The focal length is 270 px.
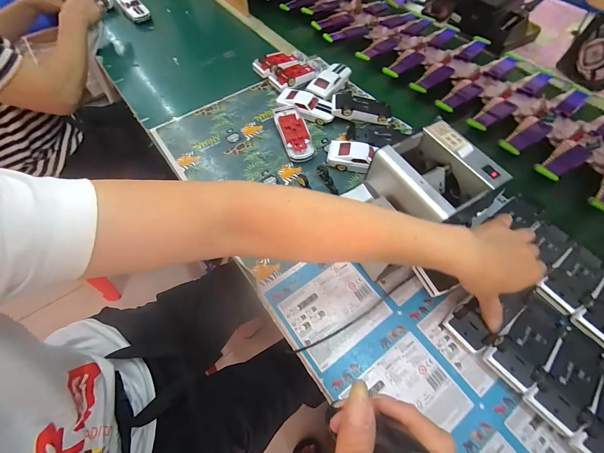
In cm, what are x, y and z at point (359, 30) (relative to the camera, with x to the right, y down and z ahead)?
(15.9, -53.7, 73.4)

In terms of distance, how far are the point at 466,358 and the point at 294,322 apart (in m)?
0.238

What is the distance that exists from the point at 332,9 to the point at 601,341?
95.3cm

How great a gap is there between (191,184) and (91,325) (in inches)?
17.52

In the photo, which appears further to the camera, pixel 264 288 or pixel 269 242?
pixel 264 288

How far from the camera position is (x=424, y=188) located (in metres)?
0.324

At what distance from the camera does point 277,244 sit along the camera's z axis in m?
0.253

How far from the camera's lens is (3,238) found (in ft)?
0.547

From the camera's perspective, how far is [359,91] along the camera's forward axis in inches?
24.78

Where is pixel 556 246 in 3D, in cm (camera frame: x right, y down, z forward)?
(39.1, 3.1, 41.3)

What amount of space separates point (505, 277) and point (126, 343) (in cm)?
57.3

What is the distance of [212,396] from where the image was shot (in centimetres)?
49.9

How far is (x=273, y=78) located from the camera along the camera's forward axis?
630 mm

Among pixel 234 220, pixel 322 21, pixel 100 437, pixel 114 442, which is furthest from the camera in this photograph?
pixel 322 21

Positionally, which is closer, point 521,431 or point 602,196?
point 521,431

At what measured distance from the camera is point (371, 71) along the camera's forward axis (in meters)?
0.701

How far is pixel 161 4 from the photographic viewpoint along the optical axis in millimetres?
911

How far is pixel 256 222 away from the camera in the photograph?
235mm

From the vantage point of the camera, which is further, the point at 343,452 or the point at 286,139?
the point at 286,139

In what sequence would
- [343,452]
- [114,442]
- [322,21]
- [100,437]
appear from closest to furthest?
[343,452] → [100,437] → [114,442] → [322,21]

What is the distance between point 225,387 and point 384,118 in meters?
0.627

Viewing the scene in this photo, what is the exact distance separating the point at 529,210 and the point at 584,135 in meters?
0.269

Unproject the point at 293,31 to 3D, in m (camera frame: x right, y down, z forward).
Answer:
(-0.027, -0.607, 0.834)
